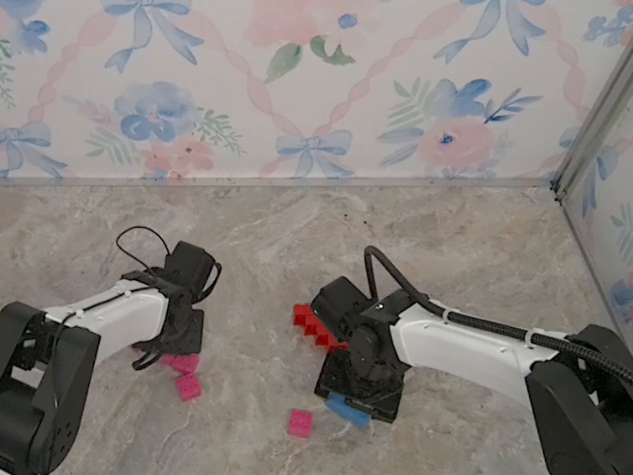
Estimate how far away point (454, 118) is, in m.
1.154
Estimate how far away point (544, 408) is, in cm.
50.4
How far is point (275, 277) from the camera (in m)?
1.090
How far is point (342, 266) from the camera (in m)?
1.108
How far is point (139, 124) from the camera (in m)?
1.162
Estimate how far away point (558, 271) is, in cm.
110.0
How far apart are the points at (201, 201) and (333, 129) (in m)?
0.284
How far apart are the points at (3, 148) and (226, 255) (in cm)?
47.9
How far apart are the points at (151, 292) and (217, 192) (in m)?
0.533
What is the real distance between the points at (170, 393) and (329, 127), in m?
0.569
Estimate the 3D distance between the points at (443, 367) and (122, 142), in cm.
76.9
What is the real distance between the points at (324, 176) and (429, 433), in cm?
54.7
